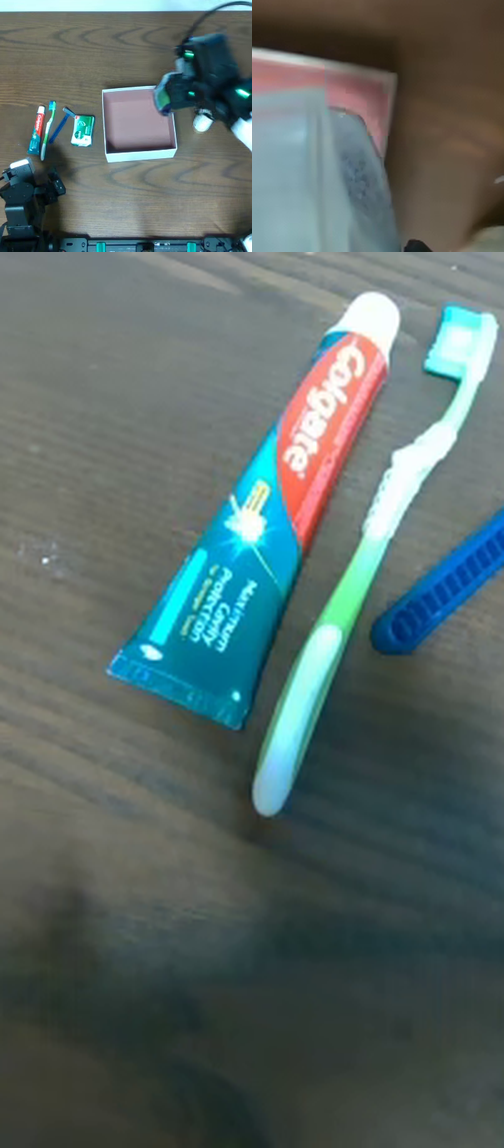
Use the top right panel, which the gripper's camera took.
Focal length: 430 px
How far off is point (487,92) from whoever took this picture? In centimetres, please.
About 34.2 centimetres

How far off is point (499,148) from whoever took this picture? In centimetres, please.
About 33.7 centimetres

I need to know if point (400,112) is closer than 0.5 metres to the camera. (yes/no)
Yes

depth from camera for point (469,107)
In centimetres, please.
About 34.0 centimetres

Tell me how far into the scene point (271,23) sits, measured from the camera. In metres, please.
About 0.346 metres

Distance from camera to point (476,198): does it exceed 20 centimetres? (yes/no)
Yes

